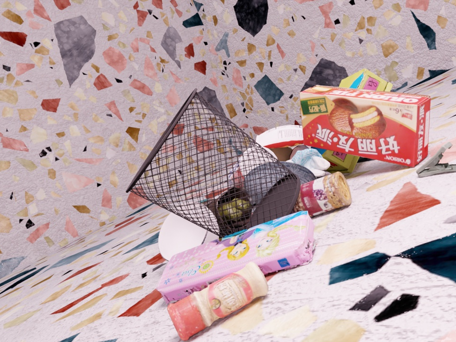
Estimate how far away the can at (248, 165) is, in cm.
88.8
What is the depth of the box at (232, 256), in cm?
59.7
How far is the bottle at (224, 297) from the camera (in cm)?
47.7
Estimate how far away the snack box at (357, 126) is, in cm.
80.6
